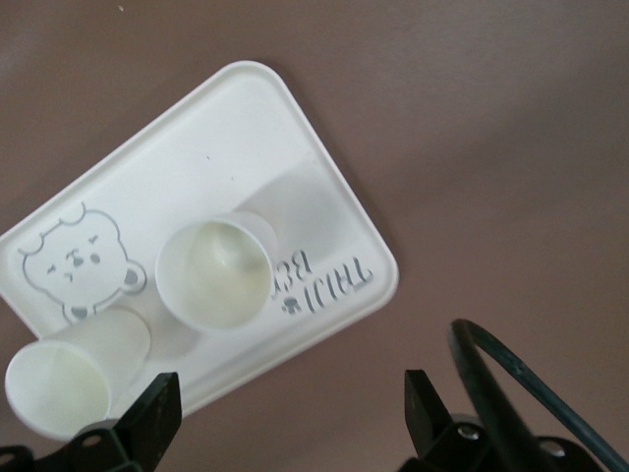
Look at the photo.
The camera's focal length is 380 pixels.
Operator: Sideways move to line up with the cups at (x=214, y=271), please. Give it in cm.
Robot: 7.2 cm to the left
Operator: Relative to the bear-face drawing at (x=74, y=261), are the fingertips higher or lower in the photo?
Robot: lower
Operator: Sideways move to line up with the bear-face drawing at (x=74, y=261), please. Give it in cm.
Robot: 20.1 cm to the left
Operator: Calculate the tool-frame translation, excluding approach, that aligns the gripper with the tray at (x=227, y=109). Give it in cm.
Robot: 5.7 cm to the left, then 14.2 cm up
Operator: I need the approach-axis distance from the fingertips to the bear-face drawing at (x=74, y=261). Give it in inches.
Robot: around 6.8 in
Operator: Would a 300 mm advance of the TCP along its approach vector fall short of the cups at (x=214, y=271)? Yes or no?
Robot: no
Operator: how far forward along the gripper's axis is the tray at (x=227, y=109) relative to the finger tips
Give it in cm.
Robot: around 14.6 cm
